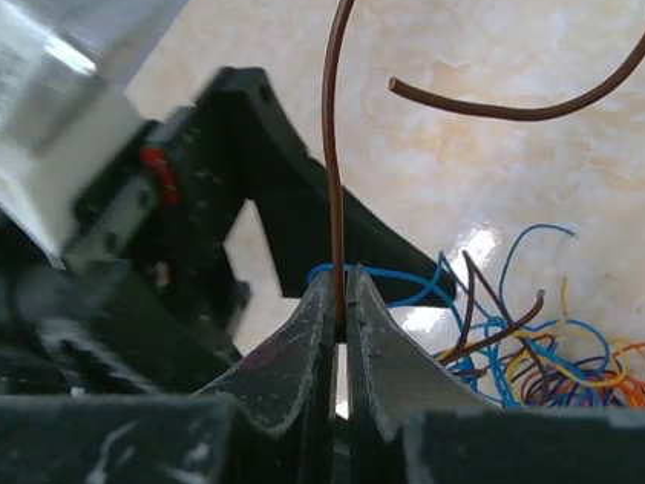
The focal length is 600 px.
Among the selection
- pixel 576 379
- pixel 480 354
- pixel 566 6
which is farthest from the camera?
pixel 566 6

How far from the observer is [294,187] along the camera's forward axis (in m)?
0.225

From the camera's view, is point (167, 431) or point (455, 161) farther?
point (455, 161)

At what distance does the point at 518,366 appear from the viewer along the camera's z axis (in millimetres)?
326

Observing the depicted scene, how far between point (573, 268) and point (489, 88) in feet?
0.435

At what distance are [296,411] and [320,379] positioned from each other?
18mm

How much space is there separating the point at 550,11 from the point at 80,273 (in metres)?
0.339

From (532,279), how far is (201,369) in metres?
0.230

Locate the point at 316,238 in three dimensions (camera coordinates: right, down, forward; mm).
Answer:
(-2, -2, 238)

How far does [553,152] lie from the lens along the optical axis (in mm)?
346

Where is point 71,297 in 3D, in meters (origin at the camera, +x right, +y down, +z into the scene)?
(-0.058, 0.013, 0.143)

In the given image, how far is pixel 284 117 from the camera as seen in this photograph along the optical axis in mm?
224

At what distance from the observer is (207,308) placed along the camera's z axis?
21.1 centimetres

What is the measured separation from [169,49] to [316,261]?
432mm

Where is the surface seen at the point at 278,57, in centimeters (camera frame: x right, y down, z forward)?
(-3.7, -15.7, 50.5)

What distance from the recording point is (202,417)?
0.035 m

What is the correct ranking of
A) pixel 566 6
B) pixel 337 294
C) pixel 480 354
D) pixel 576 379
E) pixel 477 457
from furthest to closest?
pixel 566 6
pixel 480 354
pixel 576 379
pixel 337 294
pixel 477 457

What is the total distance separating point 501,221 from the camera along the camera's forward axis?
35.4cm

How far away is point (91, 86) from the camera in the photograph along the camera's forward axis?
15.0 centimetres

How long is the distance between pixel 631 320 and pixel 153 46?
52.8 cm

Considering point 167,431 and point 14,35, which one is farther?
point 14,35

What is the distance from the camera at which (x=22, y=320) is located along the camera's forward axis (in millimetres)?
166
